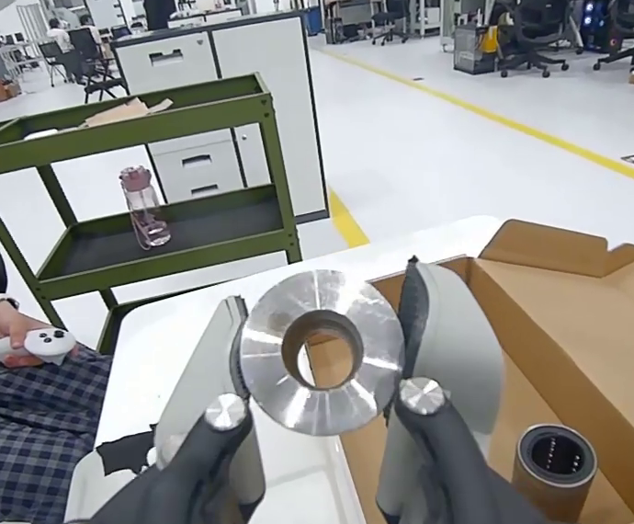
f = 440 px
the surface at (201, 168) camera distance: 182 centimeters
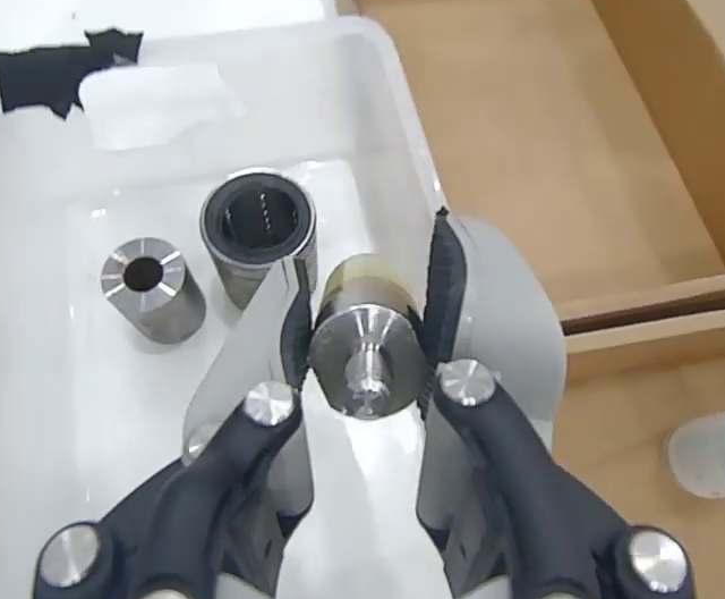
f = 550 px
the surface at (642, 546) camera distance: 7 centimeters
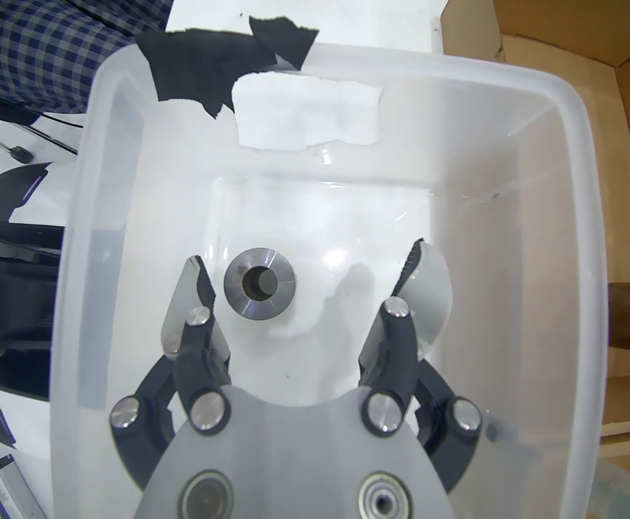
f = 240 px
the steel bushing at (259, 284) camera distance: 13 centimeters
